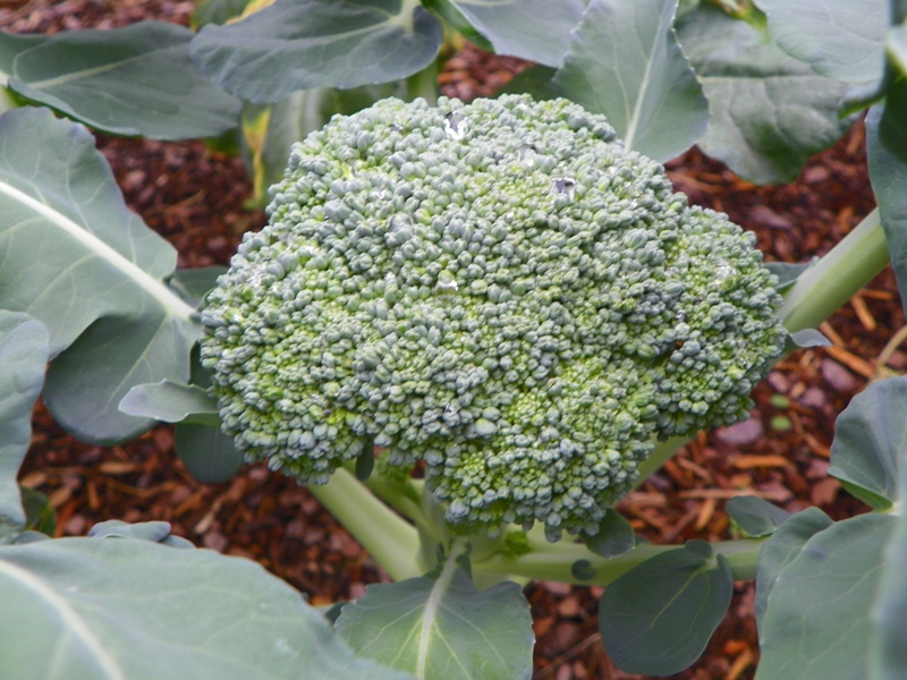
Input: Tell me how wide the broccoli located at (488,308) is. Use inches. Digits only.
Output: 5.6
Input: I need the actual distance from the thick green stem located at (609,566) to the broccoli located at (488,308), not the on-screen one. Use inches. Digits only.
Output: 3.8
Input: depth of the thick green stem located at (609,566)
Use inches. Digits only.
Output: 14.0
